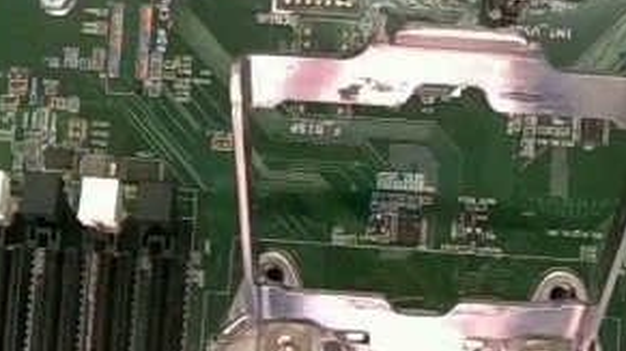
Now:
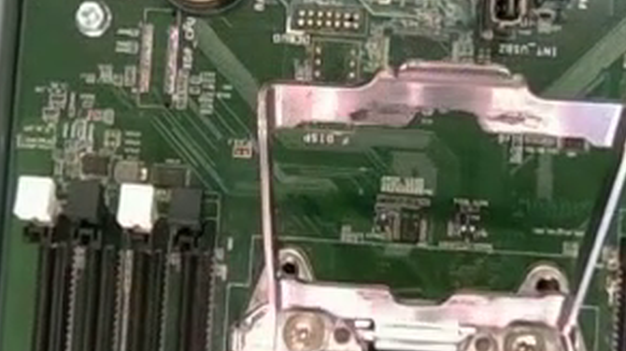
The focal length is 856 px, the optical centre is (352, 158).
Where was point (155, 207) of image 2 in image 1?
[122, 204]
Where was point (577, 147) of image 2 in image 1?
[595, 138]
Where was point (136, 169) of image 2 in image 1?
[104, 163]
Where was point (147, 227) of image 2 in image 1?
[111, 225]
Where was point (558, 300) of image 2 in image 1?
[576, 309]
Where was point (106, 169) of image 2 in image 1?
[70, 163]
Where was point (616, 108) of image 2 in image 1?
out of view
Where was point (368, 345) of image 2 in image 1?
out of view
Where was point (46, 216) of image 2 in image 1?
out of view
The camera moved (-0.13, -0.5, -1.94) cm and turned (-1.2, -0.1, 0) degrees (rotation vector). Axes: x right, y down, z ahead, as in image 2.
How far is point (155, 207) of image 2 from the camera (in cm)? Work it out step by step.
In image 1: (122, 204)
Lens distortion: small
Without the rotation = (122, 204) rotated by (1.2, 0.1, 0) degrees = (124, 186)
Shift in x = 124 − 155 = -31 px
Pixels from centre = 124 − 352 = -228 px
Depth = (focal length × move right − pixels from centre × move ahead) / shift = (856 × (-0.13) − (-228) × (-1.94)) / (-31) = (-111.28 − 442.32) / (-31) = -553.6 / (-31) = 17.9 cm
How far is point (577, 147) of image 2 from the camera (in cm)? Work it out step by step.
In image 1: (595, 138)
Lens distortion: small
Without the rotation = (595, 138) rotated by (1.2, 0.1, 0) degrees = (597, 120)
Shift in y = 120 − 147 = -27 px
Pixels from centre = 120 − 158 = -38 px
Depth = (focal length × move down − pixels from centre × move ahead) / shift = (856 × (-0.5) − (-38) × (-1.94)) / (-27) = (-428 − 73.72) / (-27) = -501.72 / (-27) = 18.6 cm
